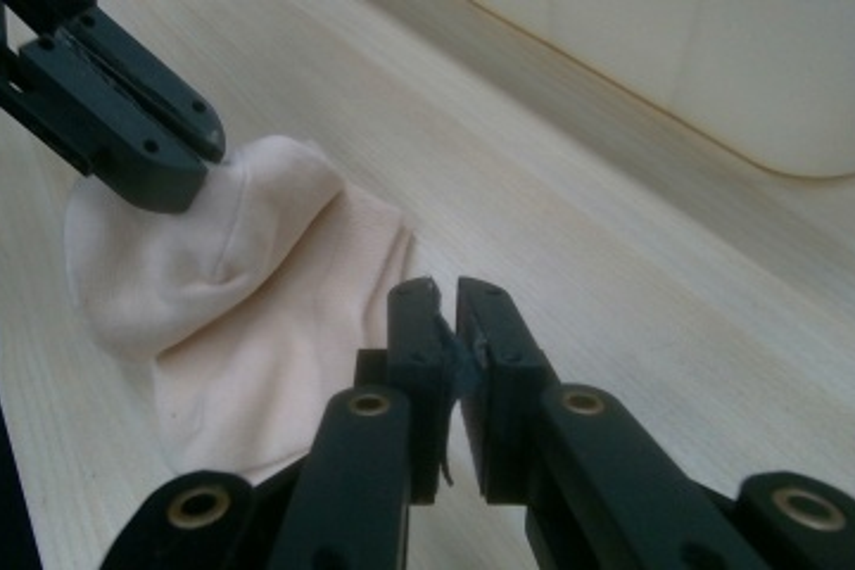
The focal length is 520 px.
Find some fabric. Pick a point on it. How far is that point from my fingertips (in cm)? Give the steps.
Where the fingertips would meet: at (436, 324), depth ~ 11.2 cm
Fabric: at (264, 328), depth ~ 16.5 cm
Forward = object depth - fingertip depth = 16.5 - 11.2 = 5.3 cm
Right of the fingertips ~ -5.1 cm
Down from the fingertips ~ 0.5 cm
Straight-line distance = sqrt(forward**2 + right**2 + down**2) = sqrt(5.3**2 + (-5.1)**2 + 0.5**2) = 7.4 cm
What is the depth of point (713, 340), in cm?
13.9
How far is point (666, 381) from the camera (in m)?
0.136
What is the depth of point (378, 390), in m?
0.072
